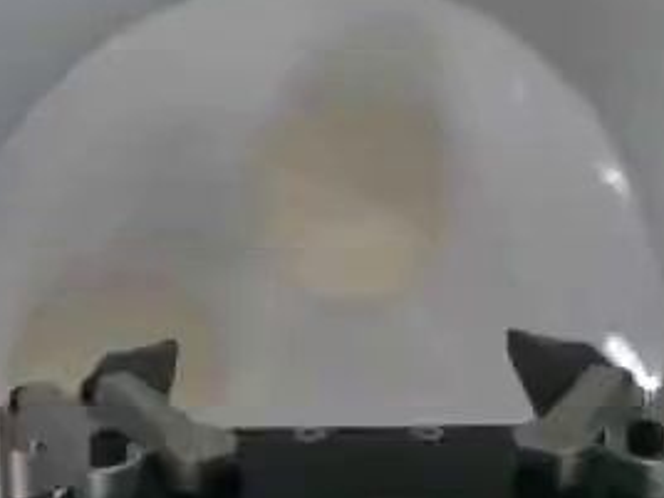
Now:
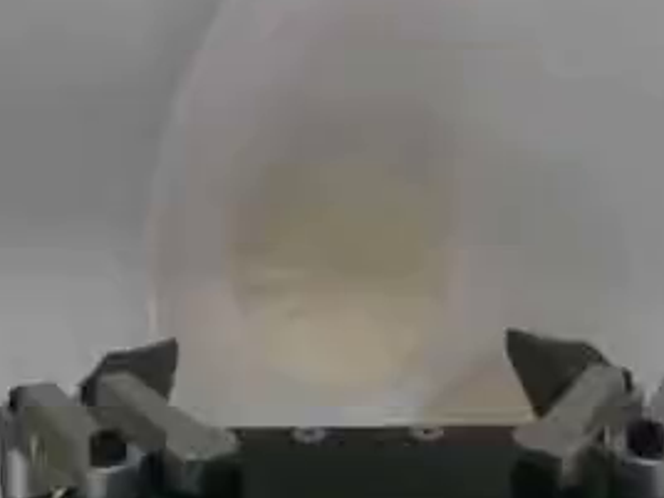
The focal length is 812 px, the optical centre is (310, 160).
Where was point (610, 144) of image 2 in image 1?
[390, 275]
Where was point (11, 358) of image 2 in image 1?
out of view
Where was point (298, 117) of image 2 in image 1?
[87, 237]
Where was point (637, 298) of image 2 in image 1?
[406, 419]
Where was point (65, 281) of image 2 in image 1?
out of view
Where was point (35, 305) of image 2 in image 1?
out of view
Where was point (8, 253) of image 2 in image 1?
out of view
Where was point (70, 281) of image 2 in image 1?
out of view
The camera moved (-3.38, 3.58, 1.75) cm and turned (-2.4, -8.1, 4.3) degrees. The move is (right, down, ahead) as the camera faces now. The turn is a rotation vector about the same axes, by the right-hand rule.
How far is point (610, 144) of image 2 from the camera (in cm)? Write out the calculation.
Same point in image 1: (390, 275)
Lens distortion: small
Without the rotation = (390, 275) rotated by (2.4, 8.1, -4.3) degrees = (515, 232)
Disparity in x = 515 - 610 = -95 px
Pixels from centre = 515 - 310 = 205 px
Depth = (focal length × move right - pixels from centre × move ahead) / disparity = (812 × (-3.38) - 205 × 1.75) / (-95) = (-2744.56 - 358.75) / (-95) = -3103.31 / (-95) = 32.7 cm
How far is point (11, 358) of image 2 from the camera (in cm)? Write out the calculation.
Same point in image 1: out of view, so can't triangulate
Depth by eye ≈ 28.6 cm
